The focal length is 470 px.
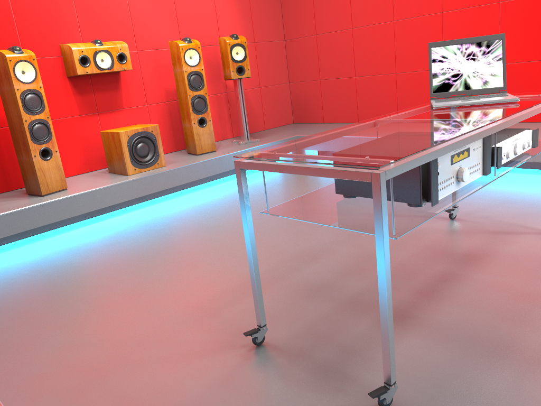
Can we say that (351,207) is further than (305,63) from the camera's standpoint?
No

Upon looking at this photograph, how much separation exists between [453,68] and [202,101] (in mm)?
2571

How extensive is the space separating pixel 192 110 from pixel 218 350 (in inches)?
117

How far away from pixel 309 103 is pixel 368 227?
14.8ft

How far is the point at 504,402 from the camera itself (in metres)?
1.28

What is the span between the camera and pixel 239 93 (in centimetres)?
466

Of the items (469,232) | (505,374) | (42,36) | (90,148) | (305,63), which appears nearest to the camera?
(505,374)

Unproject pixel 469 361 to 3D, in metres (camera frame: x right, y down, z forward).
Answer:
(0.62, 0.49, 1.46)

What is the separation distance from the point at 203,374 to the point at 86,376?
422mm

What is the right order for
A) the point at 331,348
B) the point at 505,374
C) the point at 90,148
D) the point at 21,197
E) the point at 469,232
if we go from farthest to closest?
the point at 90,148 > the point at 21,197 > the point at 469,232 > the point at 331,348 > the point at 505,374

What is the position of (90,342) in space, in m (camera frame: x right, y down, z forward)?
(-0.71, 0.55, 1.85)

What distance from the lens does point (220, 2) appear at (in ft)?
16.3

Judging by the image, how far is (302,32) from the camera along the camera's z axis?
214 inches

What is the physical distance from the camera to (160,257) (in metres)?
2.65

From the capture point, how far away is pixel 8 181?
375cm

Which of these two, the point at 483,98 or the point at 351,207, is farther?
the point at 483,98

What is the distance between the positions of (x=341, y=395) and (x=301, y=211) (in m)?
0.58

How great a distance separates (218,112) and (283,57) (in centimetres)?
121

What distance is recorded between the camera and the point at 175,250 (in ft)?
8.94

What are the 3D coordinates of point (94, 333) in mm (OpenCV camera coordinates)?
(-715, 532, 1906)

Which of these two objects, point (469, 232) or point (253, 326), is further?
point (469, 232)

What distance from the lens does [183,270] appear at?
243cm

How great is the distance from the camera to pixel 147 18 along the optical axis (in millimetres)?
4405
